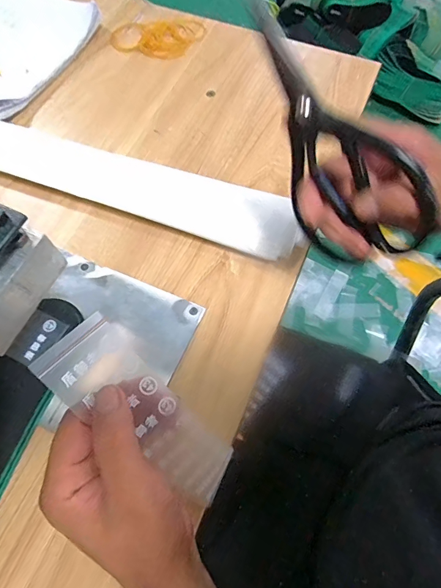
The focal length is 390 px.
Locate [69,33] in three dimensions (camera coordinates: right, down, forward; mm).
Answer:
(-188, -324, 494)

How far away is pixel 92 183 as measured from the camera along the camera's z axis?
1.298 feet

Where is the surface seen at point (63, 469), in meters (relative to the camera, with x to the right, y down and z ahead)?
(-0.080, 0.090, 0.200)

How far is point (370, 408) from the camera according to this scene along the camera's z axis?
50.3 centimetres

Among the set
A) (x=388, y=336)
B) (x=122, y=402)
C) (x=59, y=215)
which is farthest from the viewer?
(x=388, y=336)

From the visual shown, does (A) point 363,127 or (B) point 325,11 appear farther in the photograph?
(B) point 325,11

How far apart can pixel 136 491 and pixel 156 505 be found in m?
0.014

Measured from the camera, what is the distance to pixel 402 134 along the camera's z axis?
0.252 meters

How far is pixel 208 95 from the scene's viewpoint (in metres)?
0.466

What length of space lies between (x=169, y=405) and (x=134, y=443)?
31mm

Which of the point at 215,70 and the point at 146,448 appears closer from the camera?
the point at 146,448

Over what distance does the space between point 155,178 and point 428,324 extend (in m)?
1.066

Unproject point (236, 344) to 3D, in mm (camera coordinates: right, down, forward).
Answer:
(14, 44, 335)

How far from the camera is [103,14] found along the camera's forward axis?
524mm

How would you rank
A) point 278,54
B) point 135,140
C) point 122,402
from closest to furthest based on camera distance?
1. point 122,402
2. point 278,54
3. point 135,140

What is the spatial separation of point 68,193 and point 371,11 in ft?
5.981

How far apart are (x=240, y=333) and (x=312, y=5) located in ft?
6.441

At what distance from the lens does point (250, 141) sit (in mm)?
428

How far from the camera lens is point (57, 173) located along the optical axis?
402mm

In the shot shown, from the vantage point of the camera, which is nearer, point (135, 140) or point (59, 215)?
point (59, 215)

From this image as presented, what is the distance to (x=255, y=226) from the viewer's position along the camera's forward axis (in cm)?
36.3

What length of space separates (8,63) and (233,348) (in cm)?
45.0

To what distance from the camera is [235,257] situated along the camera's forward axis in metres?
0.369
